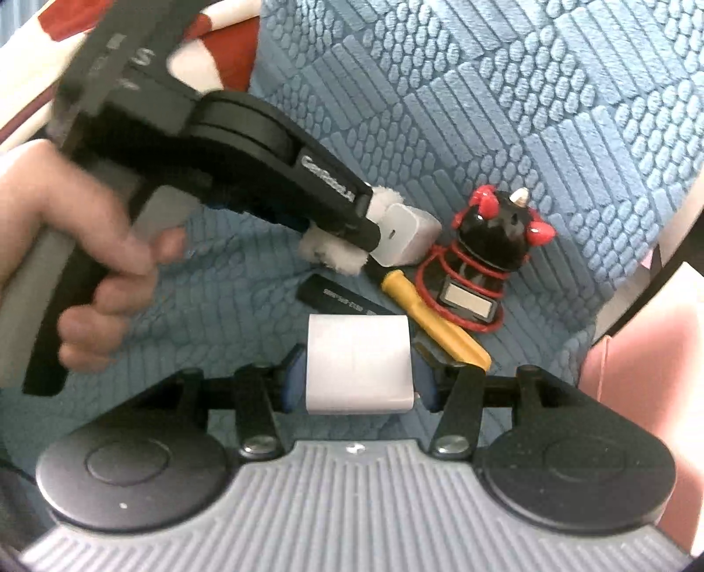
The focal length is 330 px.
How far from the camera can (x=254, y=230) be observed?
26.2 cm

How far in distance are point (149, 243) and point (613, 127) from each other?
0.225m

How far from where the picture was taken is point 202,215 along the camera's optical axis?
10.46 inches

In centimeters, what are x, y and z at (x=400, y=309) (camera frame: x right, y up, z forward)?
(2.9, -2.4, 22.3)

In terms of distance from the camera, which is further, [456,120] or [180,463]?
[456,120]

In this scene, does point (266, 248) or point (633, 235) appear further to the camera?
point (266, 248)

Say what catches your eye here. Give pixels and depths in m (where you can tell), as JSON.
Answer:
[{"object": "textured blue blanket", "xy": [484, 87], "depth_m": 0.154}, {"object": "white charger", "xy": [406, 239]}, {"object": "spring", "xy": [496, 233]}, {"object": "white block", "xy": [358, 364], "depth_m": 0.119}, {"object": "black flat stick", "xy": [339, 297], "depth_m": 0.219}]

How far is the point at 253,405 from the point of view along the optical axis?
2.82 inches

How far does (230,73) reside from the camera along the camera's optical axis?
9.46 inches

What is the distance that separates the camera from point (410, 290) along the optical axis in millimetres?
208

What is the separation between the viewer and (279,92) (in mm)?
224

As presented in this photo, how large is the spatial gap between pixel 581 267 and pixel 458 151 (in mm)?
110

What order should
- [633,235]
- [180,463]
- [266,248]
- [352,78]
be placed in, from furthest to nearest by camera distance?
[266,248], [352,78], [633,235], [180,463]

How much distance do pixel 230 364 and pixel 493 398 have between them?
16.1 cm

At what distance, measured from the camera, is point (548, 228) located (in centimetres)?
17.5

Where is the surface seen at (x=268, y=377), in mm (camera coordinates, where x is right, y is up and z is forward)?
(-28, -32, 94)

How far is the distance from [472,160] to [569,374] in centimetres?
16.3

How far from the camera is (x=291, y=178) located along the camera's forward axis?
0.105 meters
